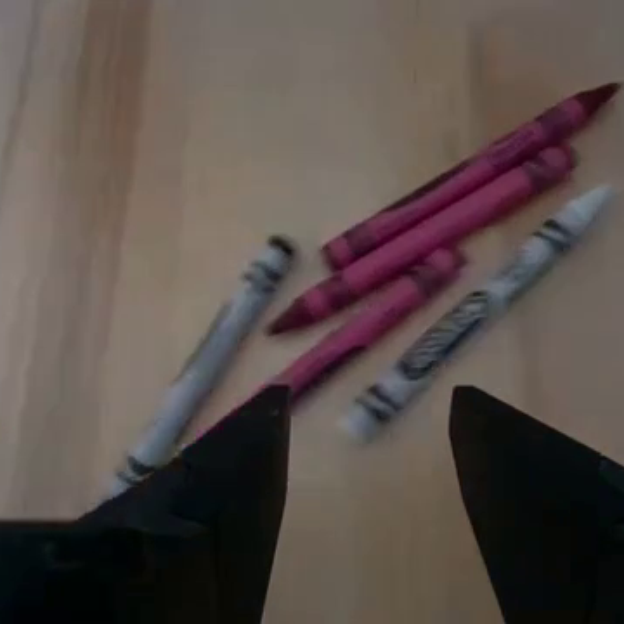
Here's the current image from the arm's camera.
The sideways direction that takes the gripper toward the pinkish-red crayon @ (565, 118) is right.
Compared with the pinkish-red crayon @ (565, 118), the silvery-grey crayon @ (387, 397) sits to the left in the photo.
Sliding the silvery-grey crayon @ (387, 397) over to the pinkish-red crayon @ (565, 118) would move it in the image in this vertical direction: up.
